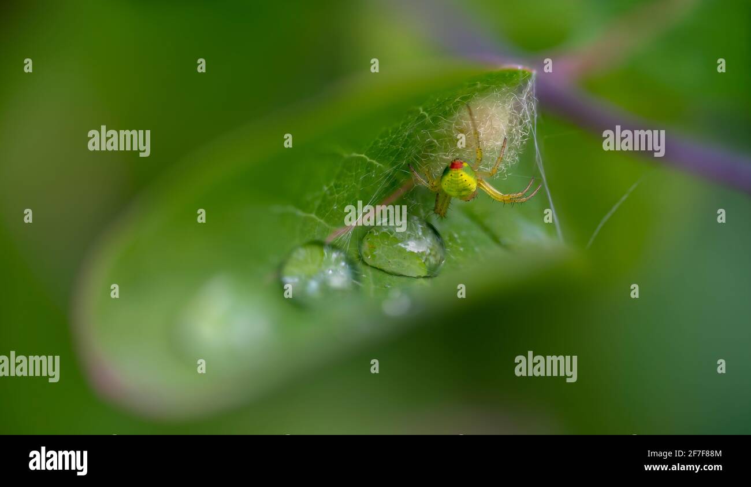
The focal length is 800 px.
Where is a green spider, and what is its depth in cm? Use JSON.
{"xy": [469, 180], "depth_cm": 7.7}
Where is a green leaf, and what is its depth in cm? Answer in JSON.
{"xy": [290, 215], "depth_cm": 7.3}
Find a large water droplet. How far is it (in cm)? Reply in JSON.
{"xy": [404, 248], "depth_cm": 7.6}
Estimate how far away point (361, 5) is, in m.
0.103
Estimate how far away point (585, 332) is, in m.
0.096
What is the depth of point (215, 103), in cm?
10.0
